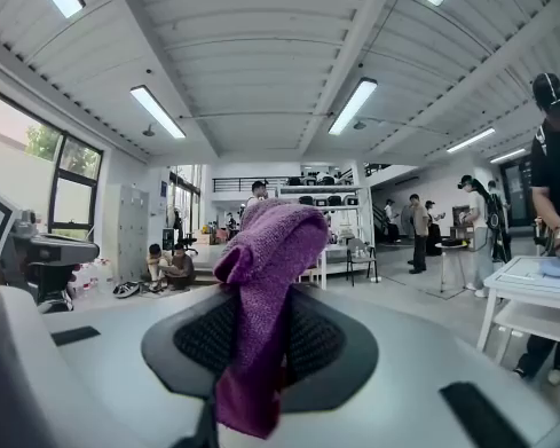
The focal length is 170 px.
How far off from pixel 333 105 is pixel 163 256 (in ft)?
12.860

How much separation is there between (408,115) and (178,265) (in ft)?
15.469

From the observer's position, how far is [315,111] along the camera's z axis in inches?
91.58

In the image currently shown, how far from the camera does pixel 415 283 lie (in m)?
2.555

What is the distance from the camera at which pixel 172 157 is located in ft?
11.767

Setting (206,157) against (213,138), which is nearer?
(213,138)

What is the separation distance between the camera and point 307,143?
3.193m

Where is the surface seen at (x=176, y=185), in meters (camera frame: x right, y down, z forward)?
(-2.905, -1.046, 4.300)

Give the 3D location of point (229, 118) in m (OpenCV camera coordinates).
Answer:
(-0.829, -1.743, 2.471)

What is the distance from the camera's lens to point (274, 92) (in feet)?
6.375

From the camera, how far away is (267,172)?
4673mm

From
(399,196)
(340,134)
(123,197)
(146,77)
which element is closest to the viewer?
(146,77)

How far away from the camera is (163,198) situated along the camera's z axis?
4236mm

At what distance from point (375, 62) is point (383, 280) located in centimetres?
340.4

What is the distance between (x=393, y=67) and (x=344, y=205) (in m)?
2.540

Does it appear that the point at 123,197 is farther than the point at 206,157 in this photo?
No

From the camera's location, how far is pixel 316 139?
3.362 metres
